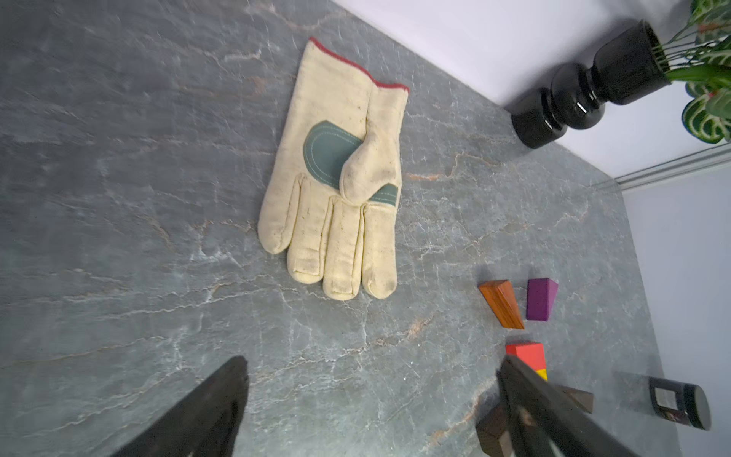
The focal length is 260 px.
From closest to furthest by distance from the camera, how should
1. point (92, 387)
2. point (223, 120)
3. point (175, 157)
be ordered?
point (92, 387) < point (175, 157) < point (223, 120)

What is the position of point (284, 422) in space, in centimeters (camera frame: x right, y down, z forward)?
(-6.6, 14.5, 20.1)

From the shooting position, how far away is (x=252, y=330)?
0.204 metres

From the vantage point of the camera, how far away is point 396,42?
1.205ft

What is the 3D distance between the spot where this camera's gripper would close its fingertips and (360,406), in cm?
17.1

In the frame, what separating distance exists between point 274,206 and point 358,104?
15.2cm

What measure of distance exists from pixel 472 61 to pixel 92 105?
46.6cm

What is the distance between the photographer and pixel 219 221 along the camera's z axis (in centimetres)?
21.0

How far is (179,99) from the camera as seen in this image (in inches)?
8.50

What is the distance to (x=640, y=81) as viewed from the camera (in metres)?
0.351

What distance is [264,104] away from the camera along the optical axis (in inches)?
9.89

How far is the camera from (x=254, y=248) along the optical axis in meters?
0.219

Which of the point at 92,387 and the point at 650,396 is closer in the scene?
the point at 92,387

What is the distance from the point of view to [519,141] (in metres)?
0.474

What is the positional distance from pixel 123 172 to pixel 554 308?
551mm

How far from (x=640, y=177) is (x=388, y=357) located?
2.773 feet

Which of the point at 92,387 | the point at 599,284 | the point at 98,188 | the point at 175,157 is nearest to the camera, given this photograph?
the point at 92,387

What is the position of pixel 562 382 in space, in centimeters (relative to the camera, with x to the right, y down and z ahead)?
(28.5, 21.8, 37.9)

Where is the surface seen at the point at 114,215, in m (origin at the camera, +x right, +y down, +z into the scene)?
(-0.179, -0.006, 0.180)

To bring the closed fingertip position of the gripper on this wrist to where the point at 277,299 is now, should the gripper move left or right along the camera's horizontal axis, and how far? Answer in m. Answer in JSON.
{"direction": "left", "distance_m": 0.078}

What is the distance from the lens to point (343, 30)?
1.061 feet

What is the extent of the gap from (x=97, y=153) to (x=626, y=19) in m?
0.634

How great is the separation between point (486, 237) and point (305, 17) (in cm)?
34.9

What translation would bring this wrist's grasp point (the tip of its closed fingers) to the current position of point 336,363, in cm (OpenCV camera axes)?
(-2.9, 6.5, 13.5)

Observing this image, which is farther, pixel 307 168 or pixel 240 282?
pixel 307 168

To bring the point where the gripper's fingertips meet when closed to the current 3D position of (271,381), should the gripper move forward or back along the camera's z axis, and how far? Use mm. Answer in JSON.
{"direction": "forward", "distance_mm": 108}

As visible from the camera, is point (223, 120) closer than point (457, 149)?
Yes
